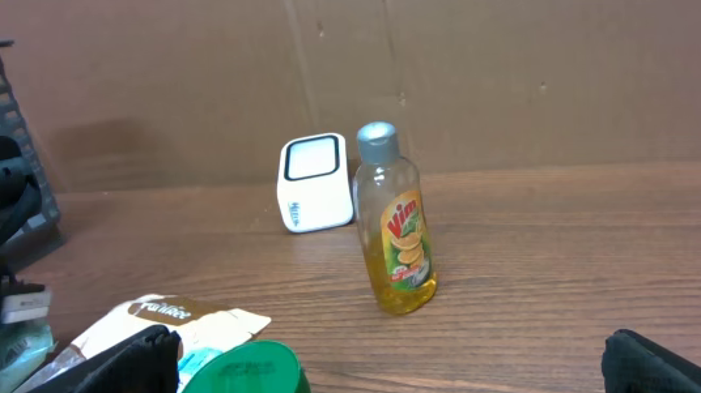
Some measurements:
Question: Tell me which way, left or right, the TCP should go for the yellow bottle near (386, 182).
Answer: Hmm, left.

Question: How much reach is still needed along the approach axis to get level with the yellow bottle?
Answer: About 23.2 cm along the axis.

